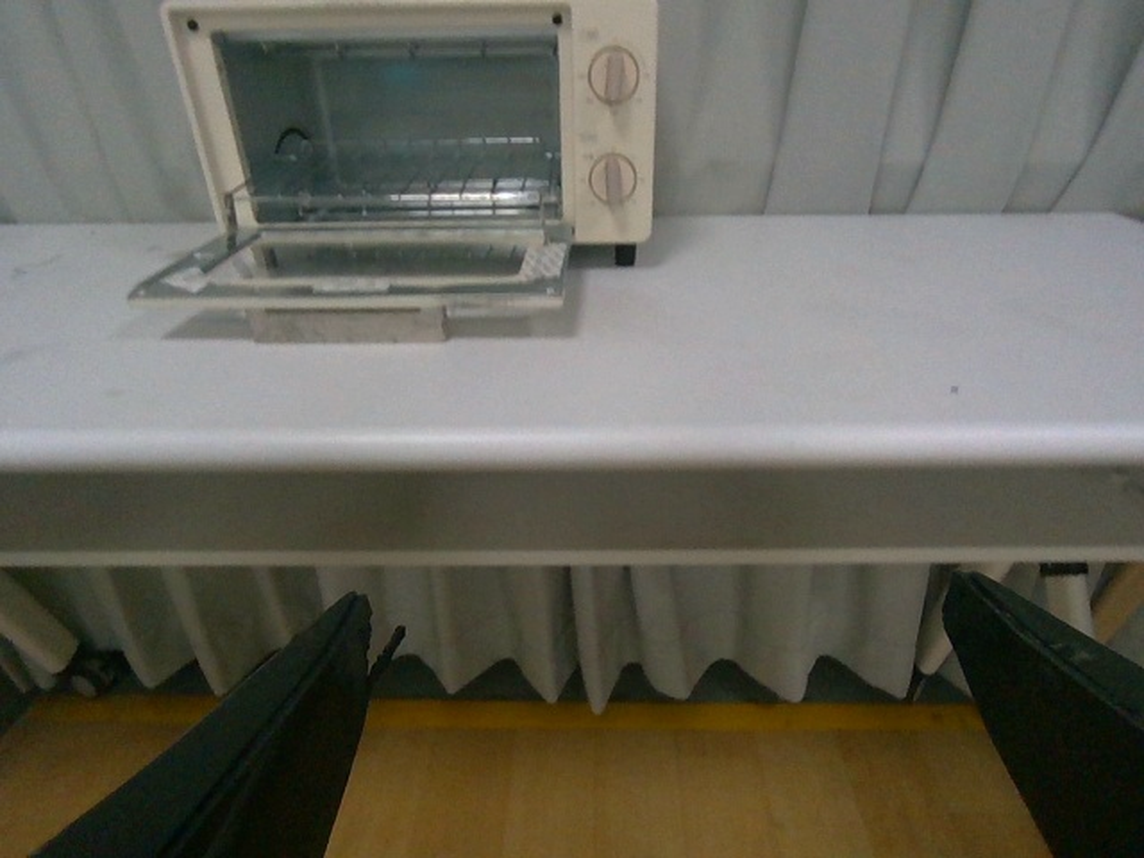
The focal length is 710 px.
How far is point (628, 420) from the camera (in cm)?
38.6
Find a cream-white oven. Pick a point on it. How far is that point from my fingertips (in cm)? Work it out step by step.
Where the fingertips would meet: pixel (629, 597), depth ≈ 10.0 cm
Cream-white oven: pixel (412, 156), depth ≈ 68.5 cm
Ahead = object depth - fingertip depth = 68.5 - 10.0 = 58.5 cm
Right of the fingertips ≈ -16.4 cm
Down from the fingertips ≈ -29.4 cm
Total distance = √(ahead² + right² + down²) = √(58.5² + (-16.4)² + (-29.4)²) = 67.5 cm
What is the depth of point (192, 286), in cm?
48.3
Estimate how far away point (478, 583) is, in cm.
91.6
